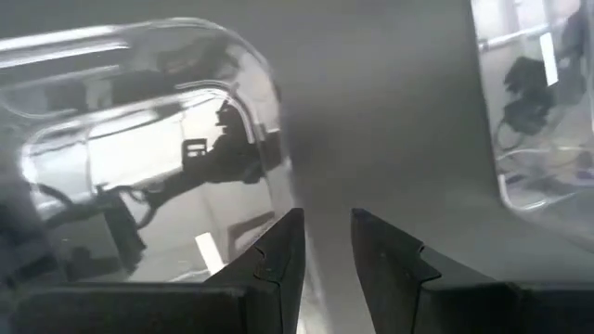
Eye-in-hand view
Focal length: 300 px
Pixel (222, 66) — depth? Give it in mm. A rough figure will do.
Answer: About 199 mm from the camera.
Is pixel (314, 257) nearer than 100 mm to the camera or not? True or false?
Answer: False
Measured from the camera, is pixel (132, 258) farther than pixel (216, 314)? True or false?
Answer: True
